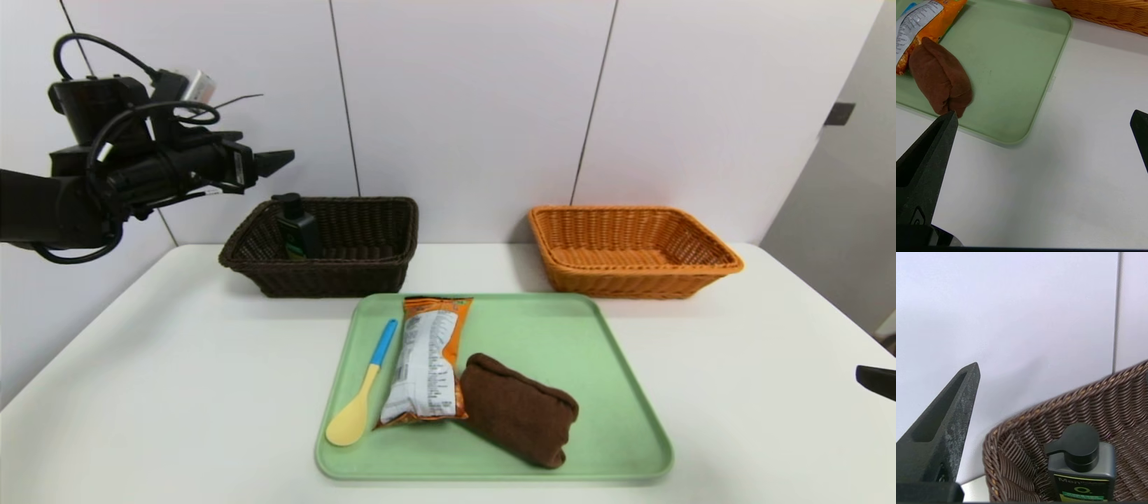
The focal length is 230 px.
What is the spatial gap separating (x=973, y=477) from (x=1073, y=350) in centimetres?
24.7

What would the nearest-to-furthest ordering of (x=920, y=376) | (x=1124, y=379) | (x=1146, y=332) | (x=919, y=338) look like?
(x=919, y=338), (x=920, y=376), (x=1146, y=332), (x=1124, y=379)

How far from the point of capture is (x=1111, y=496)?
22.6cm

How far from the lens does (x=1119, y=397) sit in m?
0.303

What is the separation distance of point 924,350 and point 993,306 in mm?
69

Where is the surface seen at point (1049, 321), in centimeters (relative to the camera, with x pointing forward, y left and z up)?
(21.8, -2.6, 5.4)

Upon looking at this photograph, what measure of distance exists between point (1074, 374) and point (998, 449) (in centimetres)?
12.3

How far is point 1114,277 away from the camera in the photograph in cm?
20.6

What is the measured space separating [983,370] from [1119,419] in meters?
0.213

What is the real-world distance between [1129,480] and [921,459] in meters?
0.294

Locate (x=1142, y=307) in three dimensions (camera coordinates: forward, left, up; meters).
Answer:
(0.237, -0.129, 0.075)

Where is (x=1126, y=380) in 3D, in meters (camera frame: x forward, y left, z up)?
(0.288, -0.135, -0.004)

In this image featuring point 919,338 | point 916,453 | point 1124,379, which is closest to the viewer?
point 916,453

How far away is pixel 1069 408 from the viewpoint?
287 mm

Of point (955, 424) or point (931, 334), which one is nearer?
point (955, 424)

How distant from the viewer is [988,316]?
0.199 metres

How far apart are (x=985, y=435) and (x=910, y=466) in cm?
23.8

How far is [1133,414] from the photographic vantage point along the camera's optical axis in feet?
1.082

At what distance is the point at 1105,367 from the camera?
28.3cm

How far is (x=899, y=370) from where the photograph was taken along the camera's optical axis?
21.0 cm

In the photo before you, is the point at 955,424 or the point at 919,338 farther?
the point at 919,338

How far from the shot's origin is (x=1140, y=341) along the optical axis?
26.9cm
